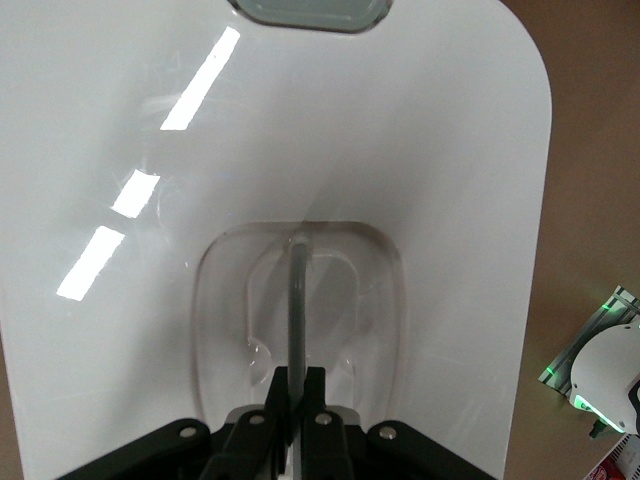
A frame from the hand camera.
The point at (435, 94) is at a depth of 0.169 m.
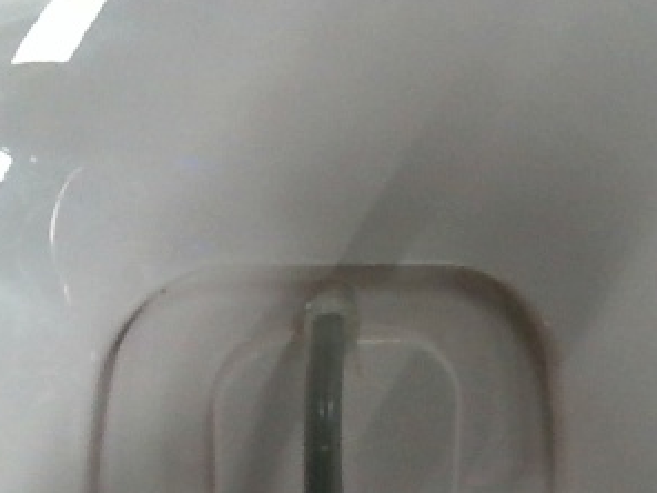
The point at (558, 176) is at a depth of 0.179 m.
